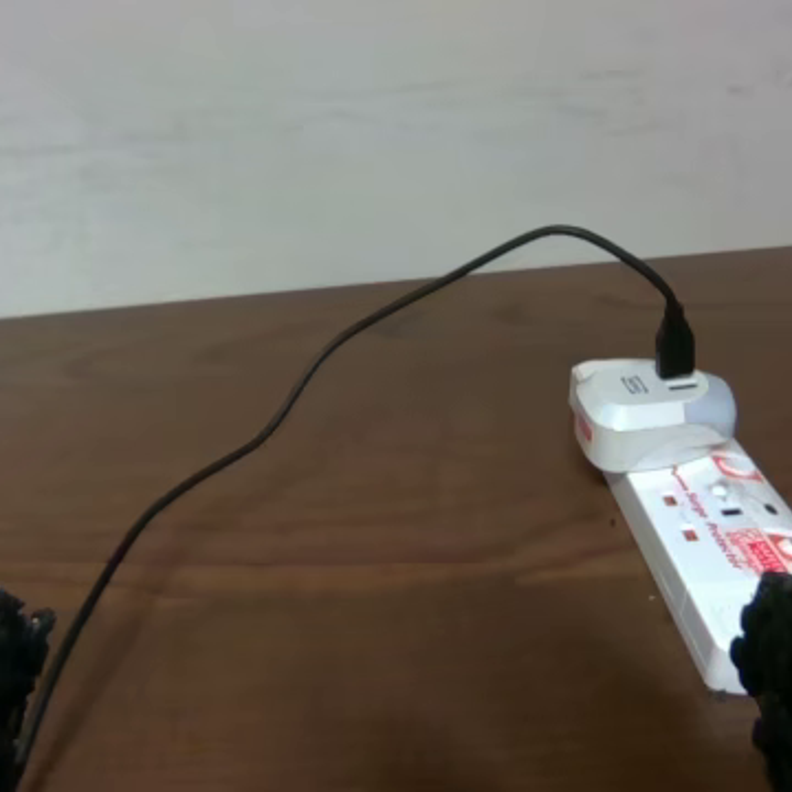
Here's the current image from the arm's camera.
Robot, how far forward along the tool axis is the white plug seen at (650, 421) from your fingertips (mm)? Tell me briefly. Answer: Around 214 millimetres forward.
Say whether the white plug seen at (650, 421) is left of the gripper. Answer: no
